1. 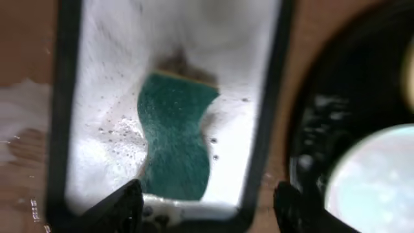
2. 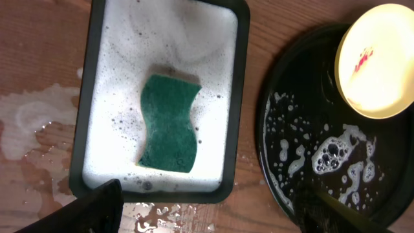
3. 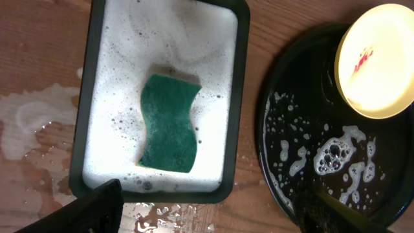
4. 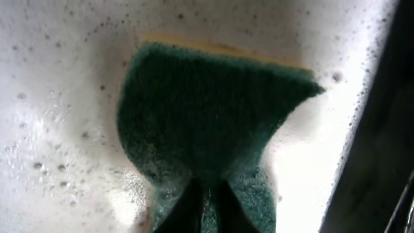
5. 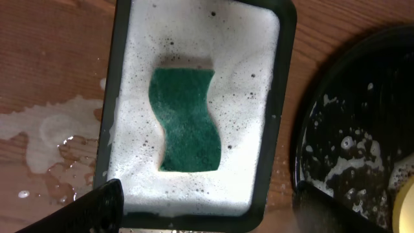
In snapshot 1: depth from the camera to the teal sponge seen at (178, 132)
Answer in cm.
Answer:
19.3 centimeters
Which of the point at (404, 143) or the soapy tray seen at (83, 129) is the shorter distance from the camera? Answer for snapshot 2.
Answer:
The soapy tray seen at (83, 129)
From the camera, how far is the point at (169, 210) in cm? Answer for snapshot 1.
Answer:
21.9 centimeters
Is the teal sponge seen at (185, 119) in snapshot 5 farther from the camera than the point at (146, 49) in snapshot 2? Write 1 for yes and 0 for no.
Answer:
0
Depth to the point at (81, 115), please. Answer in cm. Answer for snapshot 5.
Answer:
23.7 centimeters
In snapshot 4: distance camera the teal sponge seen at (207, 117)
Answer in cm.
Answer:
8.9 centimeters
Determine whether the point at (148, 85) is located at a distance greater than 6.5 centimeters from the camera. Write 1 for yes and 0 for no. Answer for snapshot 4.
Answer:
1
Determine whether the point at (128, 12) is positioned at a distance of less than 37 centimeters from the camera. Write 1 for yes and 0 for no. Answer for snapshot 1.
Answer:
1
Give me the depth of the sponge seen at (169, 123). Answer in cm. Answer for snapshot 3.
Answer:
25.9 centimeters
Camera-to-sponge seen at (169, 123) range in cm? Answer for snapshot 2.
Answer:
25.5 centimeters
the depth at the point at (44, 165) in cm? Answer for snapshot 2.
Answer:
24.7 centimeters
